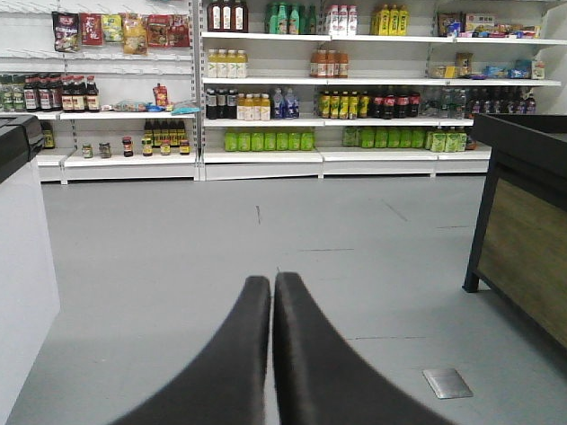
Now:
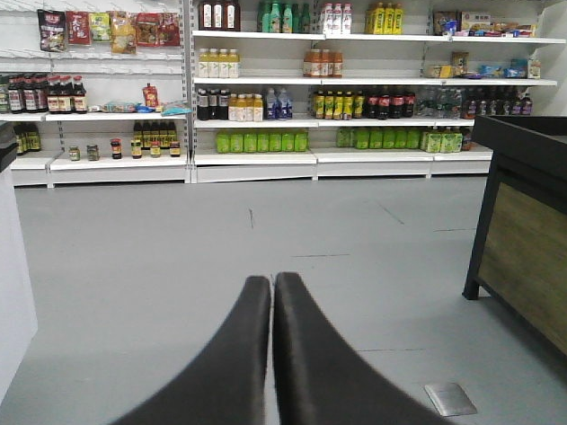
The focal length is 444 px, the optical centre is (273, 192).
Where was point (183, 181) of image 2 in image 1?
[192, 179]
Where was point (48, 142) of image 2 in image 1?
[61, 140]
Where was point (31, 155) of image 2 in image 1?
[46, 153]
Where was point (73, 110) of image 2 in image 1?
[86, 108]
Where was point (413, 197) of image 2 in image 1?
[417, 195]
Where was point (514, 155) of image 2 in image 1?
[511, 152]
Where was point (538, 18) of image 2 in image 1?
[542, 19]
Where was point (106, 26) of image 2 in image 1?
[118, 27]
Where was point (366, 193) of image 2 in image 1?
[370, 191]
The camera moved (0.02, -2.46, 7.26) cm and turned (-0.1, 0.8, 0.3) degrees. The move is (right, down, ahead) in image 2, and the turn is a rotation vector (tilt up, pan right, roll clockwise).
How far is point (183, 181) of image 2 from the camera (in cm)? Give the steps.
In image 1: (192, 179)
Lens distortion: small
Corrected for the turn = (192, 179) rotated by (0.1, -0.8, -0.3) degrees = (186, 179)
Parallax in x = 186 - 183 = 3 px, too small to triangulate
Depth by eye ~ 310.5 cm
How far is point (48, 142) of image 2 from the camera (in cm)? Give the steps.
In image 1: (61, 140)
Lens distortion: small
Corrected for the turn = (61, 140) rotated by (0.1, -0.8, -0.3) degrees = (53, 140)
Parallax in x = 53 - 48 = 5 px, too small to triangulate
Depth by eye ~ 320.6 cm
